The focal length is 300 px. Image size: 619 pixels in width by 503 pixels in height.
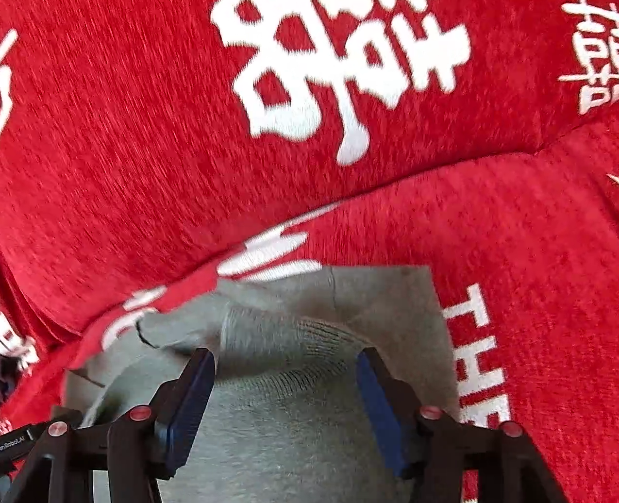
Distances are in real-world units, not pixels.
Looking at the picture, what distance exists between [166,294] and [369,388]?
0.305m

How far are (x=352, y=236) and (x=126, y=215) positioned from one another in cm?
20.8

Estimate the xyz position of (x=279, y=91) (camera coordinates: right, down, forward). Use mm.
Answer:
(-19, -114, 189)

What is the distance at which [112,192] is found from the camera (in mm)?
226

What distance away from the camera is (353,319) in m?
0.177

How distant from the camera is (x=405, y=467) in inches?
2.30

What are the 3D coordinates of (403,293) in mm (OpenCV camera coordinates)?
(56, 24, 171)

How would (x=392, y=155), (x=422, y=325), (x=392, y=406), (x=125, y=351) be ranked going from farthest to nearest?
1. (x=125, y=351)
2. (x=392, y=155)
3. (x=422, y=325)
4. (x=392, y=406)

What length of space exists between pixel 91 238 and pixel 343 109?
272 millimetres

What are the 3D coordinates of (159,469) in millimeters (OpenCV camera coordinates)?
(-37, 55, 53)

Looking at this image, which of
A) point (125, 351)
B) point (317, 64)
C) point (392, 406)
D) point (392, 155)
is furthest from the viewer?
point (125, 351)

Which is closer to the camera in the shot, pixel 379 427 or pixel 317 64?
pixel 379 427

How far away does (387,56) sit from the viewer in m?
0.174

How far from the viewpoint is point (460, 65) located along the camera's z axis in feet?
0.585

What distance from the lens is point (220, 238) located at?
289 mm

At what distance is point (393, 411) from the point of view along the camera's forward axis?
75mm

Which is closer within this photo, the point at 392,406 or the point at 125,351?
the point at 392,406

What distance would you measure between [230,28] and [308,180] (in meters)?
0.139

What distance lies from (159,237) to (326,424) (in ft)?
0.751

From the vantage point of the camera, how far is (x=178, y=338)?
258 millimetres

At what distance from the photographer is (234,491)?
0.124 meters

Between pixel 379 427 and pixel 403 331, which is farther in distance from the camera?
pixel 403 331
